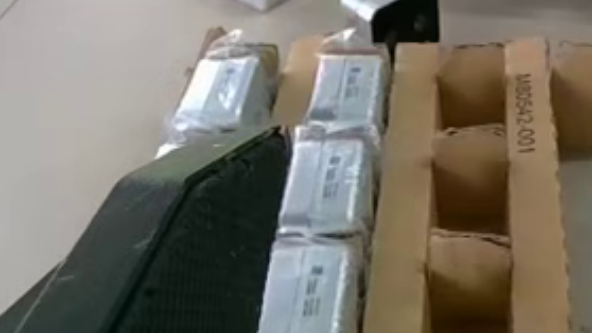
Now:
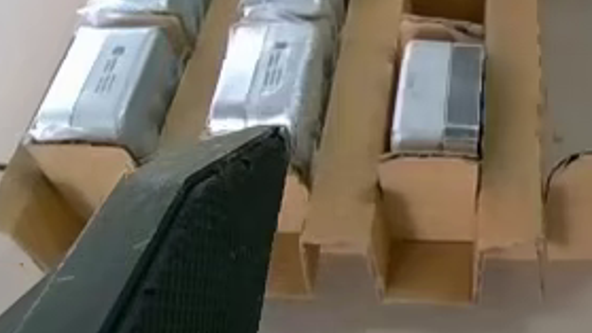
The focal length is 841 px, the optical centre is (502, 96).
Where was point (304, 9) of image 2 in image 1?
[337, 228]
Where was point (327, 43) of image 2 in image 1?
[360, 260]
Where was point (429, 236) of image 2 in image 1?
out of view
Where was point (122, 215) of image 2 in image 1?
on the gripper
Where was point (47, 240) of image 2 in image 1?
out of view
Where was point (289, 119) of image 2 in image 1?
out of view
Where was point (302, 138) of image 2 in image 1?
out of view
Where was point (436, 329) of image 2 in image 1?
out of view
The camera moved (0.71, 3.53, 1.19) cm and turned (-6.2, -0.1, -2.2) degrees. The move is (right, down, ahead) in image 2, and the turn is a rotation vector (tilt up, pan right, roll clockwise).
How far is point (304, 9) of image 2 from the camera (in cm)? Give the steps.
Same point in image 1: (337, 228)
Lens distortion: small
With the camera's turn undone = (337, 228) rotated by (6.2, 0.1, 2.2) degrees = (337, 130)
Parallax in y = 130 - 9 = 121 px
Pixels from centre = 130 - 96 = 34 px
Depth = (focal length * move down - pixels from centre * move ahead) / parallax = (841 * 3.53 - 34 * 1.19) / 121 = (2968.73 - 40.46) / 121 = 2928.27 / 121 = 24.2 cm
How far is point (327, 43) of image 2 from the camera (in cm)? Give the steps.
Same point in image 1: (360, 260)
Lens distortion: small
With the camera's turn undone = (360, 260) rotated by (6.2, 0.1, 2.2) degrees = (359, 162)
Parallax in y = 162 - 43 = 119 px
Pixels from centre = 162 - 96 = 66 px
Depth = (focal length * move down - pixels from centre * move ahead) / parallax = (841 * 3.53 - 66 * 1.19) / 119 = (2968.73 - 78.54) / 119 = 2890.19 / 119 = 24.3 cm
